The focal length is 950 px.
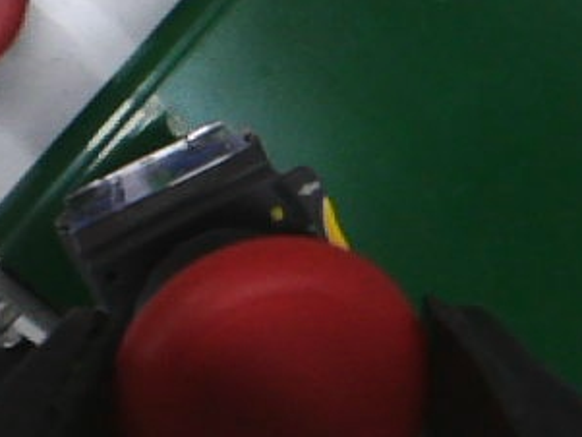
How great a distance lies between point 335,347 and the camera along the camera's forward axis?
4.35 inches

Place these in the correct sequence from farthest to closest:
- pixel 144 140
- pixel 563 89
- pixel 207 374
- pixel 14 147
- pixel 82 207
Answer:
pixel 14 147
pixel 563 89
pixel 144 140
pixel 82 207
pixel 207 374

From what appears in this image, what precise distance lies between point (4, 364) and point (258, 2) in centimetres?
10.2

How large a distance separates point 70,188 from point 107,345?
0.11 m

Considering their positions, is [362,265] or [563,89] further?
[563,89]

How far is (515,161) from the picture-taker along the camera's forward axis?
24.5 cm

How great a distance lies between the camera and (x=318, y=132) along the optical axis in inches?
9.06

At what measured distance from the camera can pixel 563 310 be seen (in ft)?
0.83

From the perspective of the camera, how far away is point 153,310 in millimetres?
111

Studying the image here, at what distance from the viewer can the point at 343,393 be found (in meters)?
0.11

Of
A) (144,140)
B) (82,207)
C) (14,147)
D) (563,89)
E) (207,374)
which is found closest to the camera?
(207,374)

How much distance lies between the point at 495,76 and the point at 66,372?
0.542 ft

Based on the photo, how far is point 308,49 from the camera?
0.23m

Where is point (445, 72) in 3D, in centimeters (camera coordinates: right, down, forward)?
(3.9, -3.7, 23.7)

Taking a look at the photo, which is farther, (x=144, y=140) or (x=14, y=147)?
(x=14, y=147)

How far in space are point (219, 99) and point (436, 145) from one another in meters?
0.06

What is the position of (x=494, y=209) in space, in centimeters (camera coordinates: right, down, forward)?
(5.2, -0.2, 24.5)

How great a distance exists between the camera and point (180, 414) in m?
0.11

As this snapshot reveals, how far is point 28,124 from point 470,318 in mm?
193

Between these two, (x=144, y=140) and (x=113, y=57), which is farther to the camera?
(x=113, y=57)

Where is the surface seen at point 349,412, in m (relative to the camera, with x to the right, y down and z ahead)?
(0.007, 0.022, 0.112)

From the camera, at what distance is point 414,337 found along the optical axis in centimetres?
11.7

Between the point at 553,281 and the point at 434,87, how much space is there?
0.06 meters
